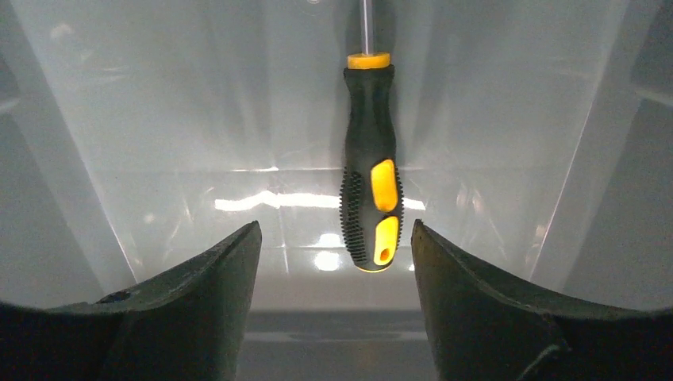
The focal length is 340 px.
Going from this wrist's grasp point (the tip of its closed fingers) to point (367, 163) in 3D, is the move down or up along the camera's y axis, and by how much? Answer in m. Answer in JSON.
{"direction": "up", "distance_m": 0.028}

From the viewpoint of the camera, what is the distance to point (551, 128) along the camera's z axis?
0.16m

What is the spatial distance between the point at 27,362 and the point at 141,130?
0.470 feet

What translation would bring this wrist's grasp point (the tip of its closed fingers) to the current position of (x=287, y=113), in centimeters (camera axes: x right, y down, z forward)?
(-2.2, -5.2, 0.8)

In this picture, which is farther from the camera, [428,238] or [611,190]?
[611,190]

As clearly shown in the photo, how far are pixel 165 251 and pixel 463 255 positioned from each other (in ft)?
0.56

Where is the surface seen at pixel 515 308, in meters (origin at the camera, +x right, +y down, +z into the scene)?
(0.032, 0.022, 0.062)

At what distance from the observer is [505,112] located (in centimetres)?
15.6

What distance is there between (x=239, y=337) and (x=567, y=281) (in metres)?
0.17

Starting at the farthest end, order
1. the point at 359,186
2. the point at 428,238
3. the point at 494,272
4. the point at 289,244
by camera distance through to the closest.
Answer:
the point at 289,244
the point at 359,186
the point at 428,238
the point at 494,272

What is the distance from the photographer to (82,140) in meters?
0.17

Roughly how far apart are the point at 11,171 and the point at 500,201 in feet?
0.74

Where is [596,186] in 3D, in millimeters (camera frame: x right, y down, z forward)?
(122, -2, 161)

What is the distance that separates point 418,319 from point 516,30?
0.17 metres

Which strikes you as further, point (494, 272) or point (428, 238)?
point (428, 238)

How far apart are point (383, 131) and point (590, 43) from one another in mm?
93

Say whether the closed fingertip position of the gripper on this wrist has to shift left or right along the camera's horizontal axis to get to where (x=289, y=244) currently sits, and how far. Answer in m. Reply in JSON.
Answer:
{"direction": "left", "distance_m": 0.027}

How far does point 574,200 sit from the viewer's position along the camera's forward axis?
0.17 metres

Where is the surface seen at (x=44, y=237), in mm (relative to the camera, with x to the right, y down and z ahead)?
(-137, 22, 157)

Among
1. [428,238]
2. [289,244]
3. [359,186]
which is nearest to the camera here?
[428,238]

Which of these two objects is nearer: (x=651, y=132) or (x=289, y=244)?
(x=651, y=132)

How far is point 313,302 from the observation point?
22.2cm

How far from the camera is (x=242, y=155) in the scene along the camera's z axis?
16.9 cm

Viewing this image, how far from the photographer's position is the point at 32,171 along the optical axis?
151mm

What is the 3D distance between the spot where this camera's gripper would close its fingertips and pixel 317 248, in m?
0.05

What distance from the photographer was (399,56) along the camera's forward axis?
14.4 centimetres

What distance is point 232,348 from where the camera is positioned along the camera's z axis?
107 mm
